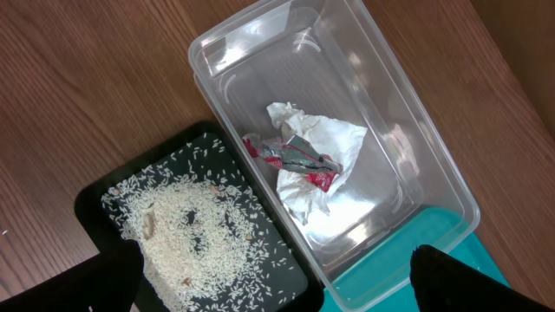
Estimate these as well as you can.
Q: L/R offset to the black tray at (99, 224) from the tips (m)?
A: left: 0.216 meters
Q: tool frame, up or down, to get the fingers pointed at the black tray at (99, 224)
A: down
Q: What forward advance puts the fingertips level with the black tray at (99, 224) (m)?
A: 0.195 meters
